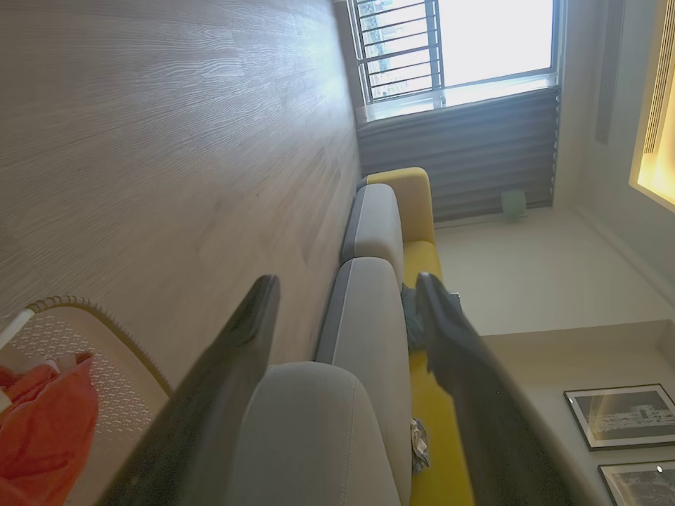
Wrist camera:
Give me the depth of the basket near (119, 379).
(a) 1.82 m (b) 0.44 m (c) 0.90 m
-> b
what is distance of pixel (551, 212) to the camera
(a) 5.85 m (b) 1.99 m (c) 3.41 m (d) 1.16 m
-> c
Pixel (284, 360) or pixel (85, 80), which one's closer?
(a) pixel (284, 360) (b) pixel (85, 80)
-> b
